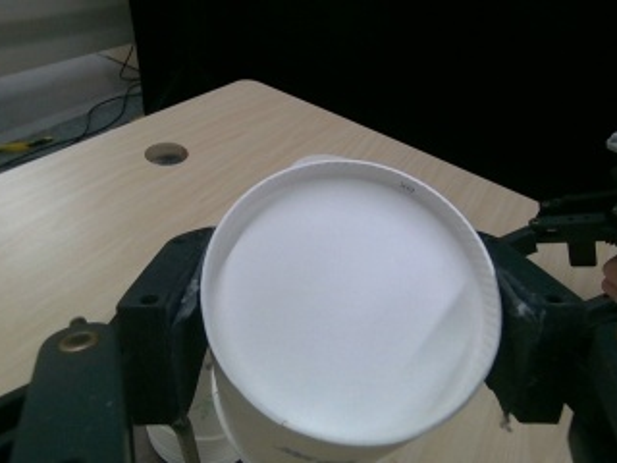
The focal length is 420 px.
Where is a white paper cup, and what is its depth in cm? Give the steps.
Location: (351, 303)
Edges: (207, 329), (497, 286)
Size in pixels = sqrt((497 - 207)^2 + (329 - 286)^2) = 293 px
Real size: about 5.5 cm
Distance from the camera = focal length * real size / size in pixels = 420 * 5.5 / 293 = 7.9 cm
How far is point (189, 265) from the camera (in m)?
0.08
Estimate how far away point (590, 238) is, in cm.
30.4
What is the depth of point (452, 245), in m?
0.09
